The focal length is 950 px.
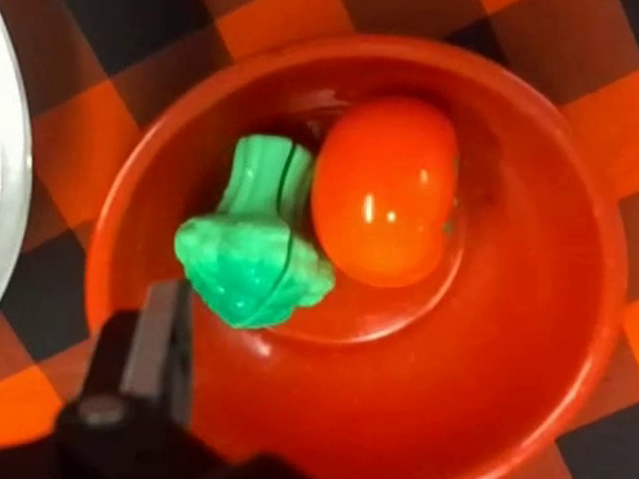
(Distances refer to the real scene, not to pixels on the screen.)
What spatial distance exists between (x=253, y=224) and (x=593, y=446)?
0.568ft

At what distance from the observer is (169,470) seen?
0.345ft

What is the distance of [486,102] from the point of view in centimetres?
28.6

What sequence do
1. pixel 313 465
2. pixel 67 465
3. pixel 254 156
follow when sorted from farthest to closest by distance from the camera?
1. pixel 313 465
2. pixel 254 156
3. pixel 67 465

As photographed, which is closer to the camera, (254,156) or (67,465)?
(67,465)

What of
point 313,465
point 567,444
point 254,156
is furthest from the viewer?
point 567,444

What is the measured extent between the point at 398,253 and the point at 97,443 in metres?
0.186

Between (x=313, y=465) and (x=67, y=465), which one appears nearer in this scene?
(x=67, y=465)

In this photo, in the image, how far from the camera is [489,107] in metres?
0.286

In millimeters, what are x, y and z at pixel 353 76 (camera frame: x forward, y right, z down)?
(293, 10, -51)

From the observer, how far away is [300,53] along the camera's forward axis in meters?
0.260

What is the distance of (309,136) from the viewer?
0.318 metres

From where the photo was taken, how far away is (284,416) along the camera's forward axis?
348 mm

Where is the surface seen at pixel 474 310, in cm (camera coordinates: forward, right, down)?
(34.3, 5.5, 2.5)

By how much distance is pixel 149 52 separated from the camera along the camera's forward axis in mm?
310

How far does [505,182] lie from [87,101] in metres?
0.144

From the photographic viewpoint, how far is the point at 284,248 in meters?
0.285

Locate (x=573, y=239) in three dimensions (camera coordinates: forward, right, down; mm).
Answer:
(303, 80, 0)

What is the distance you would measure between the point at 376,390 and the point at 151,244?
10.3 centimetres

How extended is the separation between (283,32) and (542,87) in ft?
0.291

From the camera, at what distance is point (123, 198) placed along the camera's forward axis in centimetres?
27.3

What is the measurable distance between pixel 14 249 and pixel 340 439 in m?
0.139
